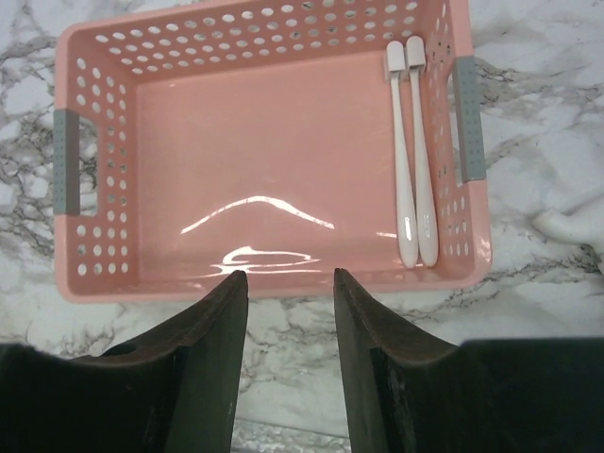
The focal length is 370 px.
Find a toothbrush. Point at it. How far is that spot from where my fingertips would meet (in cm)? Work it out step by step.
Where the fingertips would meet: pixel (290, 277), depth: about 14.9 cm
Toothbrush: pixel (394, 51), depth: about 29.8 cm
Ahead = object depth - fingertip depth = 29.8 - 14.9 = 14.9 cm
Right of the fingertips: about 7.9 cm
Down from the fingertips: about -16.4 cm
Distance = sqrt(ahead^2 + right^2 + down^2) = sqrt(14.9^2 + 7.9^2 + (-16.4)^2) = 23.5 cm
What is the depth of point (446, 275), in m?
0.25
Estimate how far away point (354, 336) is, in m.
0.09
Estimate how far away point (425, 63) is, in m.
0.29
